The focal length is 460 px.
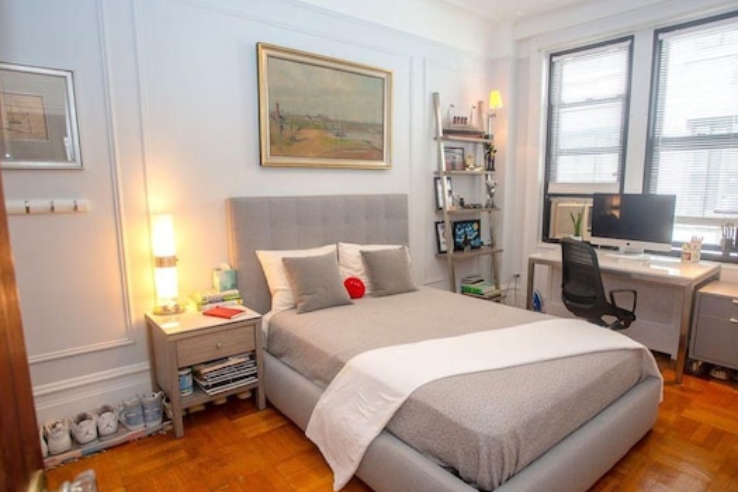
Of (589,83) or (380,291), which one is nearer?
(380,291)

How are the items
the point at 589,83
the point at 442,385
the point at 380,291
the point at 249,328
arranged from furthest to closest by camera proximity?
the point at 589,83, the point at 380,291, the point at 249,328, the point at 442,385

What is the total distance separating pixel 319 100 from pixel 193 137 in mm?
951

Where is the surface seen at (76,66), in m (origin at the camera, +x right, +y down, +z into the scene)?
(-1.52, -0.93, 2.53)

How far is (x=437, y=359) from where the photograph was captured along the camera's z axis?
2072 mm

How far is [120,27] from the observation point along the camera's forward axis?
2.64 meters

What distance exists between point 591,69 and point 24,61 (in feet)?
13.5

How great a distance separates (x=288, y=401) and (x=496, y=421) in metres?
1.35

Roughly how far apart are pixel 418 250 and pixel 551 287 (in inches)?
54.7

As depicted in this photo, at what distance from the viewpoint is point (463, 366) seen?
199cm

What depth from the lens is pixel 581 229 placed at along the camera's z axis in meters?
4.08

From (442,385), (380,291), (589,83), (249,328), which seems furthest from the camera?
(589,83)

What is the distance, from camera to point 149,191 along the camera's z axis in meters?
2.82

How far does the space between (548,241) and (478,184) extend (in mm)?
893

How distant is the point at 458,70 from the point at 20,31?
3.24 metres

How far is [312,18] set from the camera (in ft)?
11.0

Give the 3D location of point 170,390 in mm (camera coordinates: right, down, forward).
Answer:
(-1059, 777, 2514)

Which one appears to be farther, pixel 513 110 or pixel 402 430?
pixel 513 110

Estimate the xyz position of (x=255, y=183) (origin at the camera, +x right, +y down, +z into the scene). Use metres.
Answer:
(-0.77, -0.43, 3.23)

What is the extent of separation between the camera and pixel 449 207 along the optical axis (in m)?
4.21

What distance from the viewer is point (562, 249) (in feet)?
11.0

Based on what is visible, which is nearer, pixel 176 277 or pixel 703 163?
pixel 176 277

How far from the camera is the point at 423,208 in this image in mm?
4194
